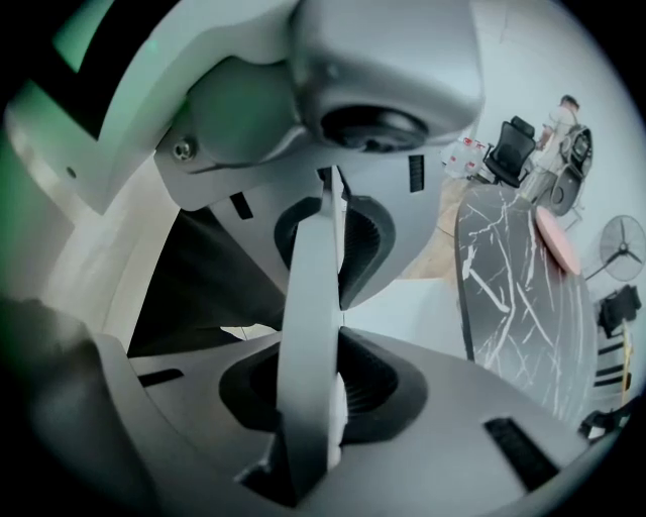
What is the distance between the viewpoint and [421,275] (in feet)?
3.028

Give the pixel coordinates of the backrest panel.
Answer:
(309, 404)

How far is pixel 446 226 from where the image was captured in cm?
112.0

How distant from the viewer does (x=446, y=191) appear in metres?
1.380
